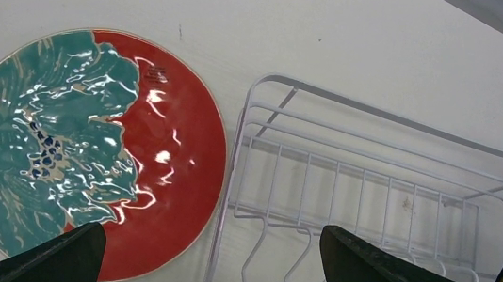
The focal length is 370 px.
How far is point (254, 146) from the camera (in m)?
0.358
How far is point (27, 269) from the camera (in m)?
0.094
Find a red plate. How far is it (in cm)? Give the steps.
Location: (164, 146)
Endpoints: (158, 47), (163, 264)
Apparent span = sqrt((163 - 158)^2 + (264 - 47)^2) = 217 px
Physical span: about 18.6 cm
Distance = focal length * physical span / apparent span = 370 * 18.6 / 217 = 31.7 cm
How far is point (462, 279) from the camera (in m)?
0.391
